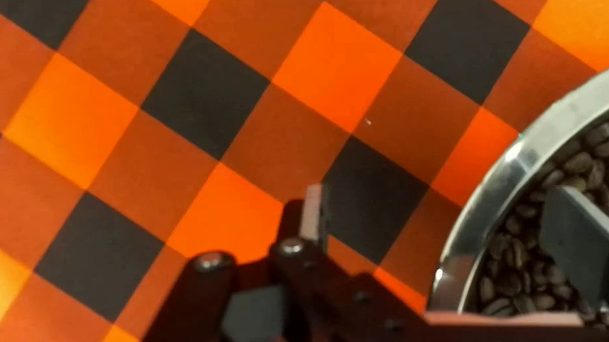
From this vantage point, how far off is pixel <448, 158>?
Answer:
20.1 cm
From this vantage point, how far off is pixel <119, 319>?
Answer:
21.3 cm
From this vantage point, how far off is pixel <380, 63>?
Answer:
20.0 cm
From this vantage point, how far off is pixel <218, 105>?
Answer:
20.5 cm
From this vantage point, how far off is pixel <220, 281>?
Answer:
10.7 cm
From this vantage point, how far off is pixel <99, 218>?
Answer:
21.1 cm
